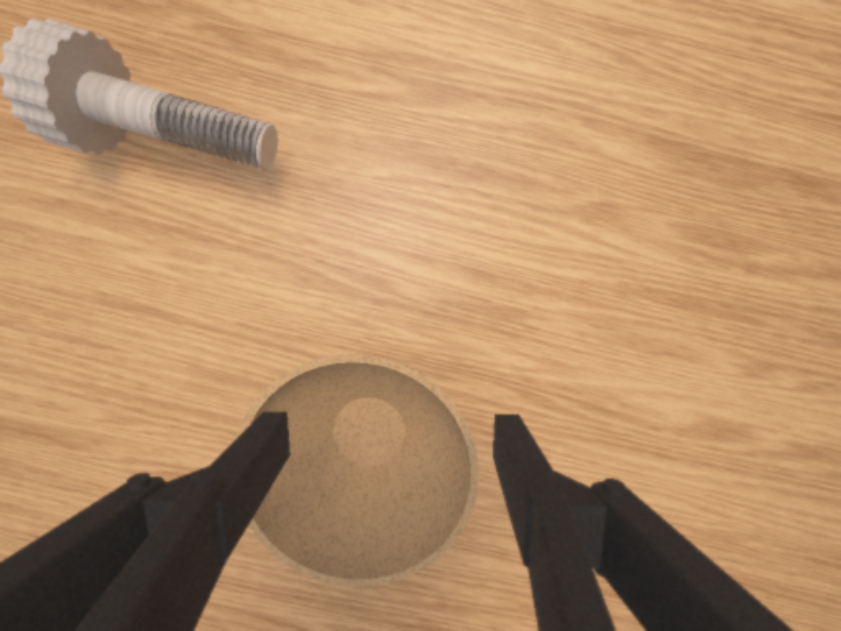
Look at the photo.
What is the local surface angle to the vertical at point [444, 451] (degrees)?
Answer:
35°
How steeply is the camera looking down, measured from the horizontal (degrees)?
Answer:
82°
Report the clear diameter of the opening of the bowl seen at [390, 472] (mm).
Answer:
97 millimeters
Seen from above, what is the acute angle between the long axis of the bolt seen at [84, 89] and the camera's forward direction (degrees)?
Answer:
79°
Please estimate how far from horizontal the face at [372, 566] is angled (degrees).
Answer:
73°
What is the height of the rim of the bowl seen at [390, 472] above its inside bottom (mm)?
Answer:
44 millimeters
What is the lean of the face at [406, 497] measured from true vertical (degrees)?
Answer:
40°
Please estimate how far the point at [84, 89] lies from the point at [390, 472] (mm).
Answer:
216 millimeters
